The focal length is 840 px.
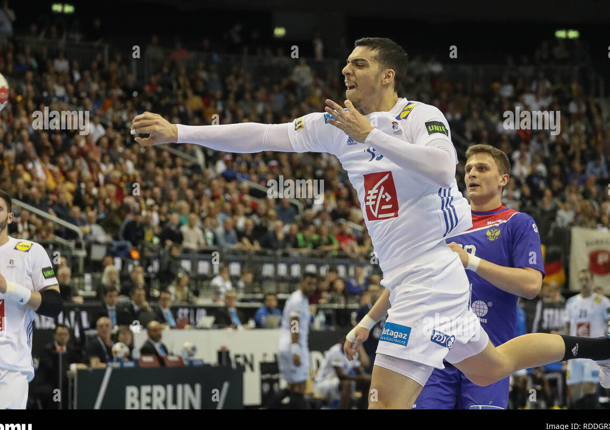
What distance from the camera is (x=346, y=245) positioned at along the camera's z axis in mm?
18496

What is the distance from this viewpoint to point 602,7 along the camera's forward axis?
2883cm

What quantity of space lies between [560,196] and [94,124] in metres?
12.5

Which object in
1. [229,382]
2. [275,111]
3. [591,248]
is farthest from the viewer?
[275,111]

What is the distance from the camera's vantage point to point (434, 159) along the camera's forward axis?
202 inches

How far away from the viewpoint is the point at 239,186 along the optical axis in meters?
20.3

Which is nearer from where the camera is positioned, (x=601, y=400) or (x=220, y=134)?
(x=220, y=134)

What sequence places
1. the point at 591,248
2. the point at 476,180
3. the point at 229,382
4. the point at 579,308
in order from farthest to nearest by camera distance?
the point at 591,248 > the point at 579,308 > the point at 229,382 > the point at 476,180

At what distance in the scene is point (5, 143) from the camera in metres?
16.8

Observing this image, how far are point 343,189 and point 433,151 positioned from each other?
52.6ft

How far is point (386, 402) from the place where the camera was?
5.02 meters

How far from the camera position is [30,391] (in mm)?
11257

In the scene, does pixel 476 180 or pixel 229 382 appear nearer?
pixel 476 180

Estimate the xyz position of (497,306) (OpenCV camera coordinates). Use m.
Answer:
(1.44, 0.68, 6.31)

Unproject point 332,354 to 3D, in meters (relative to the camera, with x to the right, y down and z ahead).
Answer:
(0.45, 2.25, 13.62)

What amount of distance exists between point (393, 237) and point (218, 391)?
22.2 ft

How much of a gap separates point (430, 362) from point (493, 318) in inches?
54.5

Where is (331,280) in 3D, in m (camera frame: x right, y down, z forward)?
(0.53, 1.31, 16.74)

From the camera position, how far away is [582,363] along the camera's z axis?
13.9 meters

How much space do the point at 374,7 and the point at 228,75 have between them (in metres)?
5.94

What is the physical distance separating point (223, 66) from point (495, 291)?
67.0ft

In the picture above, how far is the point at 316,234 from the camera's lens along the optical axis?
18551 mm
